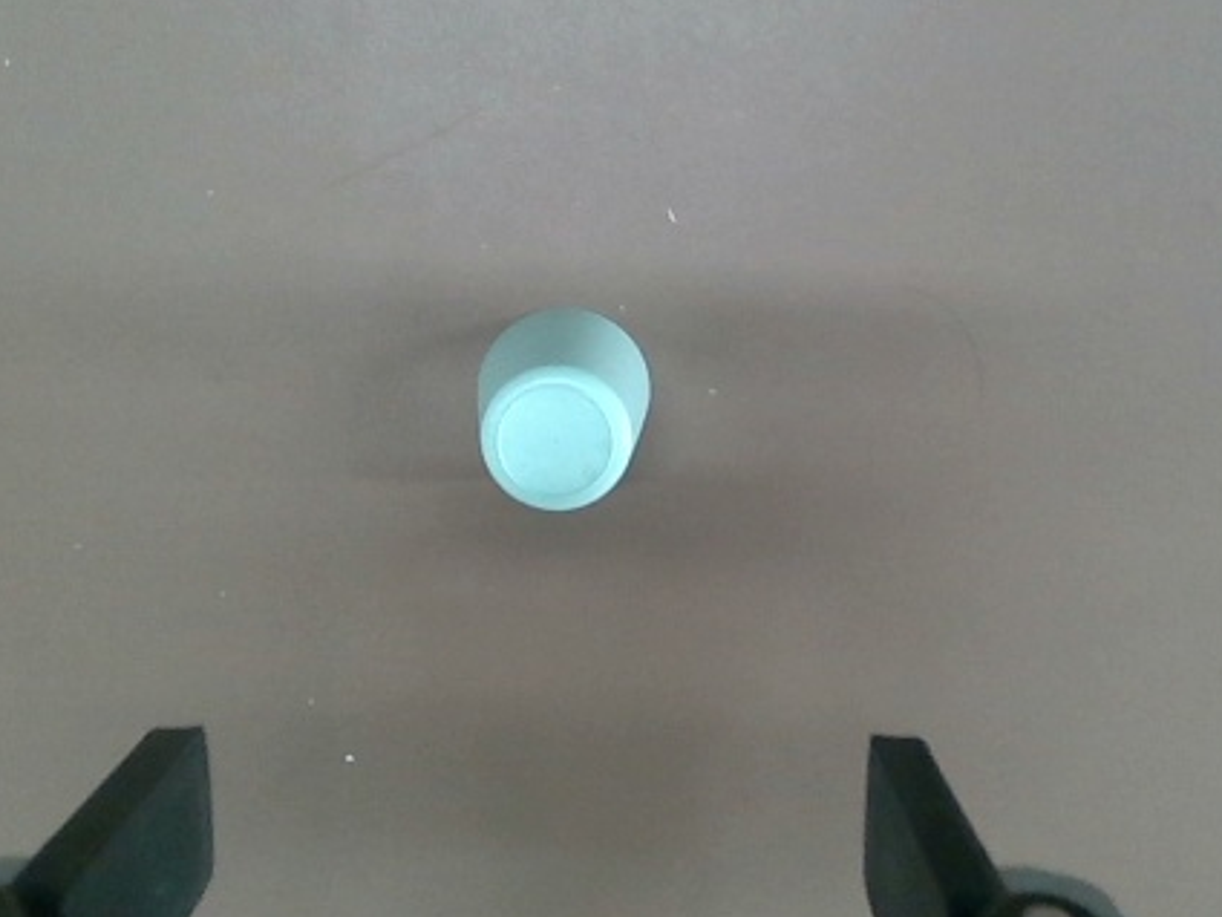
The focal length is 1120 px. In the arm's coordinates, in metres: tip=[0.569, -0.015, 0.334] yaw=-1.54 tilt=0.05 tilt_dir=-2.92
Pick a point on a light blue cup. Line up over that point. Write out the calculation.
Light blue cup: at (563, 393)
Where the gripper would land: (580, 405)
Gap right in the picture ~ -0.007 m
Gap up in the picture ~ 0.005 m
Picture right, in the arm's axes = (cos(yaw), sin(yaw)) = (cos(-1.54), sin(-1.54)) = (0.031, -1.000)
Picture up, in the arm's axes = (-sin(yaw), cos(yaw)) = (1.000, 0.031)
Move = gap right * picture right + gap up * picture up = -0.007 * (0.031, -1.000) + 0.005 * (1.000, 0.031) = (0.005, 0.007) m
Target = tip + move = (0.569, -0.015) + (0.005, 0.007) = (0.574, -0.008) m
Length of the move = sqrt(0.005**2 + 0.007**2) = 0.009 m
Lined up before the move (within 0.02 m)? 0.009 < 0.02, so yes
